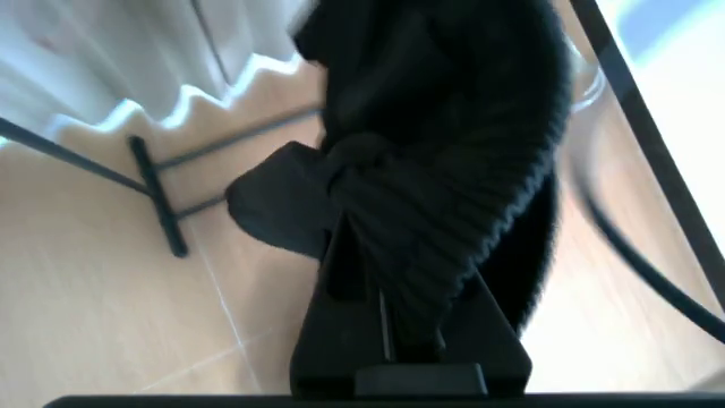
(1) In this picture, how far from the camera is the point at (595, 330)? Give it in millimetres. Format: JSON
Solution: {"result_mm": 1320}
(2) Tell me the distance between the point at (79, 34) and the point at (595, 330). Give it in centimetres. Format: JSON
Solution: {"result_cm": 173.9}
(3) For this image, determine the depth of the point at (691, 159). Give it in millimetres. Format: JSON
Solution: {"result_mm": 1345}
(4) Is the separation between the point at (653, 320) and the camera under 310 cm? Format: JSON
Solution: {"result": true}
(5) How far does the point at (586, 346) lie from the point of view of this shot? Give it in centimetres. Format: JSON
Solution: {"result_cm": 130.5}
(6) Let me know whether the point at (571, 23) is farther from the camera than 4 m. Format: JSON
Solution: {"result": false}
